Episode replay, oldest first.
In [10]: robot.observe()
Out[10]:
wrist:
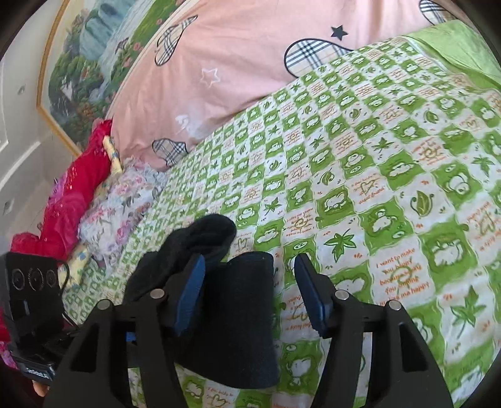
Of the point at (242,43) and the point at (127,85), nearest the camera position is the point at (242,43).
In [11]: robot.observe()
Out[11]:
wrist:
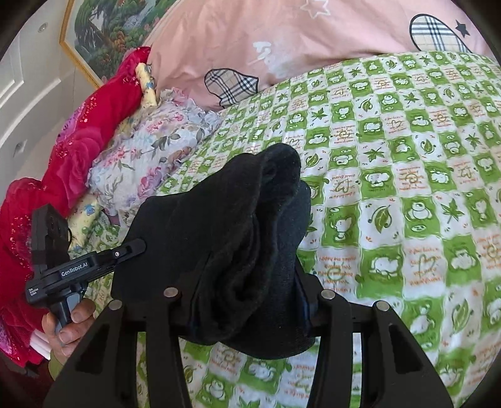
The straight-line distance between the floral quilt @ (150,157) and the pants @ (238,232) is 49 centimeters.
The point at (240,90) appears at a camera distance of 44 centimeters.
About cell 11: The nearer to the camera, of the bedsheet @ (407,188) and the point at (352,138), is the bedsheet @ (407,188).
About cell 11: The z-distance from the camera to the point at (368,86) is 23 centimeters.
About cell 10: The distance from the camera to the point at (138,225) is 60 centimeters.
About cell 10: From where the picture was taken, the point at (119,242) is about 57 centimeters away.
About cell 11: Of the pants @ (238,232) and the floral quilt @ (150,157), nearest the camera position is the pants.
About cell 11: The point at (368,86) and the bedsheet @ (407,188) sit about 20 centimeters from each other.
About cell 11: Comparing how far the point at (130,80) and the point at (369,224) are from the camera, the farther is the point at (130,80).
